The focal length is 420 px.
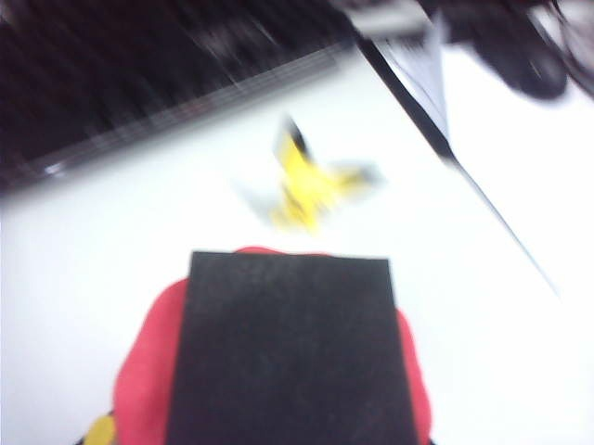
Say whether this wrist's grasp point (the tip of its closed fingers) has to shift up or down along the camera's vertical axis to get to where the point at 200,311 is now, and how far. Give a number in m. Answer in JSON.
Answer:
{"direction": "up", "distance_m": 0.024}

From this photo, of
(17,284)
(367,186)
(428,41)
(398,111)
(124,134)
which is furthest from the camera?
(428,41)

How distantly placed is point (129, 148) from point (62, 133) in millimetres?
46

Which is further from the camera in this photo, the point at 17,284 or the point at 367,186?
the point at 367,186

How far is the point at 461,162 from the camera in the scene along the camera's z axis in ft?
1.151

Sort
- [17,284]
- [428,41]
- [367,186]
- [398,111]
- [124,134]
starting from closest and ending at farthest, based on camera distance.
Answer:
1. [17,284]
2. [124,134]
3. [367,186]
4. [398,111]
5. [428,41]

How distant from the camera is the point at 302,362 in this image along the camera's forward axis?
6.3 centimetres

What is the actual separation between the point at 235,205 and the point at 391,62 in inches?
9.59

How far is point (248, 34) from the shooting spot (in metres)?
0.333

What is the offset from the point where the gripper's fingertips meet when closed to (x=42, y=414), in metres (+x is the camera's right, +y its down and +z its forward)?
(-0.109, 0.048, 0.095)

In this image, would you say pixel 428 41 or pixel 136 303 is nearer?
pixel 136 303

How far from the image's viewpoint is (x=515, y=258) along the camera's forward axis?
11.81 inches

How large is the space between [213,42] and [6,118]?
0.491 ft

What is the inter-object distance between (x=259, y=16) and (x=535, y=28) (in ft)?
1.133

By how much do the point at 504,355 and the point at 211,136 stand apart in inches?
9.71

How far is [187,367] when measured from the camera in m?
0.061

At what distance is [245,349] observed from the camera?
63 millimetres

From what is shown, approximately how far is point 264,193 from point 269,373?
23.7cm

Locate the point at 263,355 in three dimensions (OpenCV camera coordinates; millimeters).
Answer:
(-6, 20, 63)

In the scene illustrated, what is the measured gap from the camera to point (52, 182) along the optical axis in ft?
0.877

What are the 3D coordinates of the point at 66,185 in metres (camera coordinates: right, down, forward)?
(-0.150, -0.024, 0.267)

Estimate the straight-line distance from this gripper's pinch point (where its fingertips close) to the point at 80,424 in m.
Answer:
0.143

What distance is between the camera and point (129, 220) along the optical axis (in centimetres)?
26.1

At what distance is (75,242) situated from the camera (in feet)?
0.803

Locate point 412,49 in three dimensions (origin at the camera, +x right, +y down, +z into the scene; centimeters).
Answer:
(11.3, -18.3, 44.4)

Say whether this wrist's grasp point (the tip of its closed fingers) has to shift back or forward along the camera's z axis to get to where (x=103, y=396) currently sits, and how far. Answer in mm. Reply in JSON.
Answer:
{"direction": "forward", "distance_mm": 104}

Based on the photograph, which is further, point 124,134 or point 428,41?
point 428,41
